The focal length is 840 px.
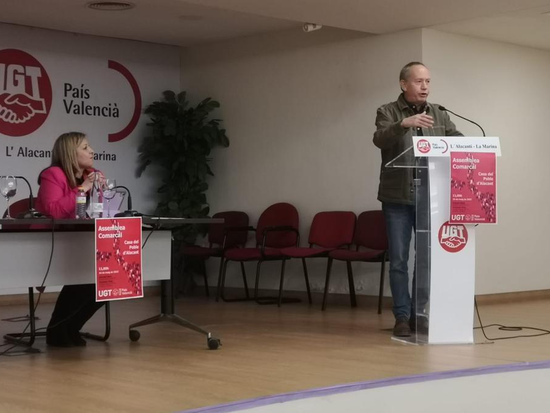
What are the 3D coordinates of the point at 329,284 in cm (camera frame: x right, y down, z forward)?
(53, 75, 819)

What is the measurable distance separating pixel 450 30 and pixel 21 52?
4.23 metres

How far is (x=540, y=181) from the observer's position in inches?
340

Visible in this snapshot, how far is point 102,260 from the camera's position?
178 inches

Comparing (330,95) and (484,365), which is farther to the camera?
(330,95)

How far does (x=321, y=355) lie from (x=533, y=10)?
3.77 metres

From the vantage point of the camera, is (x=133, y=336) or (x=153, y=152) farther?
(x=153, y=152)

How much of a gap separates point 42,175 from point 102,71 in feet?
14.3

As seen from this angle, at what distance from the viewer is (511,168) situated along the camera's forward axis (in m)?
8.34

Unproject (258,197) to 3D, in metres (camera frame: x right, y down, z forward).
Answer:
(-0.17, -0.09, 8.95)

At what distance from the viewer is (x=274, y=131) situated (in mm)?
8782

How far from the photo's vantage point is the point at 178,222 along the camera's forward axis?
489 centimetres

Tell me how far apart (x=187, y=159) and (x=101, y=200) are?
13.9ft

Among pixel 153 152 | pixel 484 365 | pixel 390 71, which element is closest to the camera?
pixel 484 365

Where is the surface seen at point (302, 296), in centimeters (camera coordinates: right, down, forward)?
(28, 90, 847)

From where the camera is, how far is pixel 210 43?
942 centimetres

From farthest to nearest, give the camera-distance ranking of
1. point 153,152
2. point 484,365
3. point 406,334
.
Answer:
point 153,152, point 406,334, point 484,365

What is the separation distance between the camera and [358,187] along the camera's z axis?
7.95 m

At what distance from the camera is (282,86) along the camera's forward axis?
8.68 meters

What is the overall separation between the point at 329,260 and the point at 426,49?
6.82 feet

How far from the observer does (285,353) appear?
4869 millimetres

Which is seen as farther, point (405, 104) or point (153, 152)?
point (153, 152)

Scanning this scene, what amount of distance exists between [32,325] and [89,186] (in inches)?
36.9
